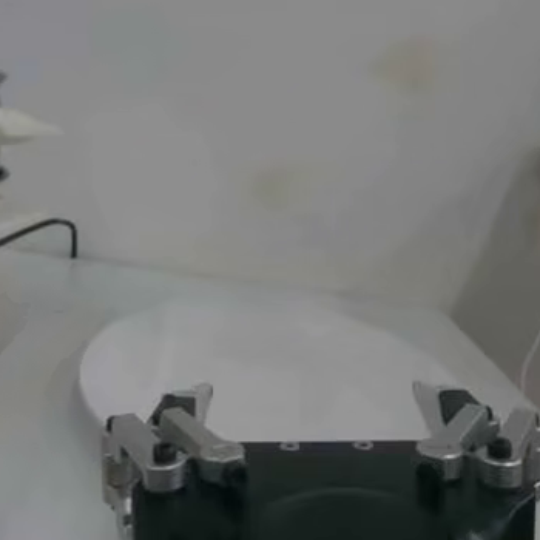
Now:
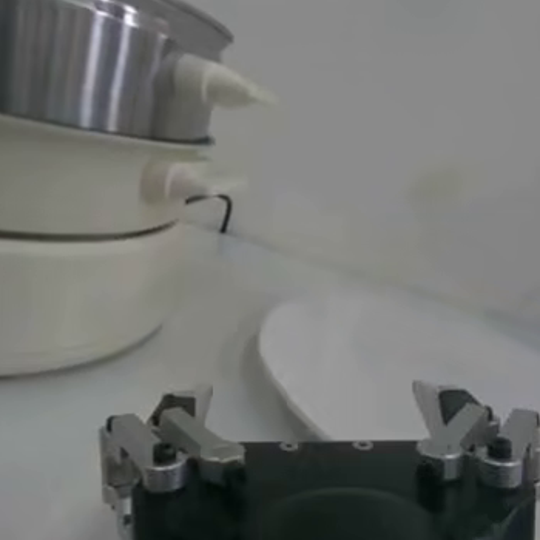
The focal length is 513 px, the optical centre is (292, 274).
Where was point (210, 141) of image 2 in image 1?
[1, 178]
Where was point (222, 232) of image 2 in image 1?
[73, 256]
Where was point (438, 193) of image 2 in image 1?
[275, 190]
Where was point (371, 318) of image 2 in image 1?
[213, 319]
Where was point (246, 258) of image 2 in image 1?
[95, 279]
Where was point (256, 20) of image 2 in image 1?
[69, 42]
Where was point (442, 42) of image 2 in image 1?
[252, 49]
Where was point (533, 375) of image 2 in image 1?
[363, 346]
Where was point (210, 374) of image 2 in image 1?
[38, 403]
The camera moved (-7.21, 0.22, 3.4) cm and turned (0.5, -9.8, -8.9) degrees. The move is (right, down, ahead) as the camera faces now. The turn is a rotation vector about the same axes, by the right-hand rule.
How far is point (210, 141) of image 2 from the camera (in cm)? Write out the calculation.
Same point in image 1: (1, 178)
Lens distortion: small
Without the rotation = (1, 178) rotated by (-0.5, 9.8, 8.9) degrees = (124, 155)
Disparity in x = 124 - 210 = -86 px
Pixels from centre = 124 - 292 = -168 px
Depth = (focal length * move right - pixels from centre * move ahead) / disparity = (513 * (-7.21) - (-168) * 3.4) / (-86) = (-3698.73 - (-571.2)) / (-86) = -3127.53 / (-86) = 36.4 cm
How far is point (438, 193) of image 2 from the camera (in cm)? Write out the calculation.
Same point in image 1: (275, 190)
Lens distortion: small
Without the rotation = (275, 190) rotated by (-0.5, 9.8, 8.9) degrees = (376, 199)
Disparity in x = 376 - 438 = -62 px
Pixels from centre = 376 - 292 = 84 px
Depth = (focal length * move right - pixels from centre * move ahead) / disparity = (513 * (-7.21) - 84 * 3.4) / (-62) = (-3698.73 - 285.6) / (-62) = -3984.33 / (-62) = 64.3 cm
